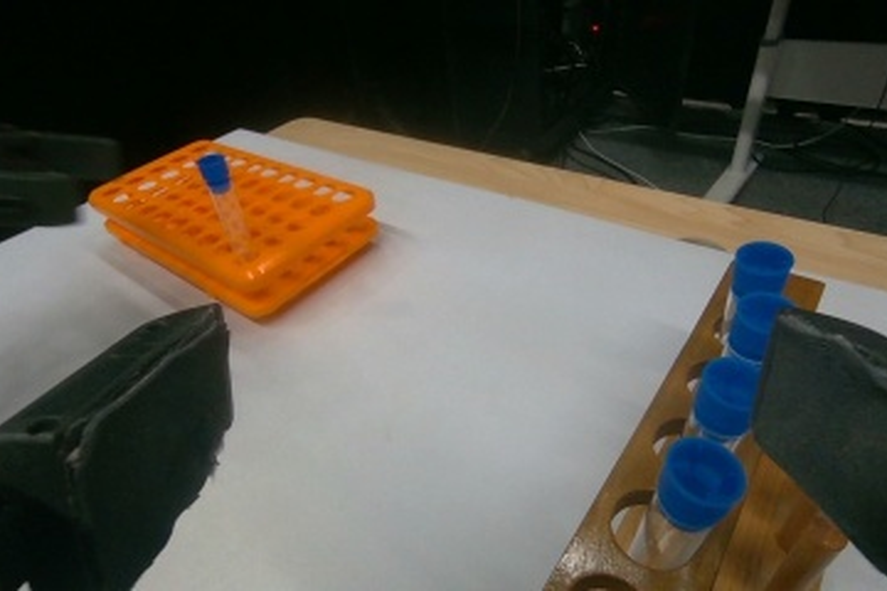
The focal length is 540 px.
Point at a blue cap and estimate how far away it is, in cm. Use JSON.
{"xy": [703, 481], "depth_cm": 11.7}
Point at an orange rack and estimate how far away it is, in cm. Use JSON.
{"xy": [311, 225], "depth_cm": 37.2}
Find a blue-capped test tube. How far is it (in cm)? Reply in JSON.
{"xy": [213, 166], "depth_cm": 30.1}
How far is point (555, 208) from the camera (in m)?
0.478
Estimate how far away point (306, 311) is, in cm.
37.6
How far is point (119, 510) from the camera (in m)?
0.062
